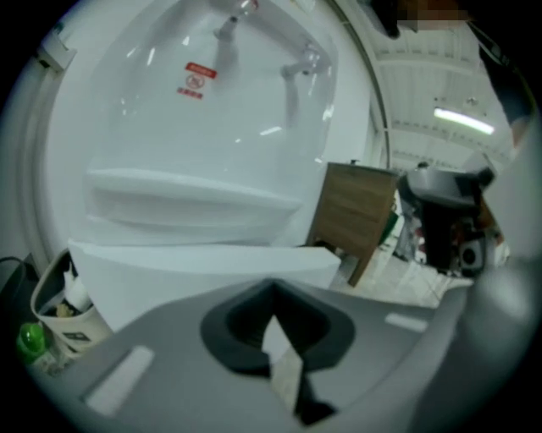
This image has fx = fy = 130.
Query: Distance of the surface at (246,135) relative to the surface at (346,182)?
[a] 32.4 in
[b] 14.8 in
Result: [a]
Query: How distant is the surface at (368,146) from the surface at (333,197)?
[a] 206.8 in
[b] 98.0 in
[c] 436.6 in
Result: [b]
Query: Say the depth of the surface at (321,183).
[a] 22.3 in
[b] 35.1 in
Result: [b]
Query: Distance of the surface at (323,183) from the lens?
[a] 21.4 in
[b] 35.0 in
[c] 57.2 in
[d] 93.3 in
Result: [b]
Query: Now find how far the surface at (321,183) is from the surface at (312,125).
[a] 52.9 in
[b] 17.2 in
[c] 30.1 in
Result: [c]
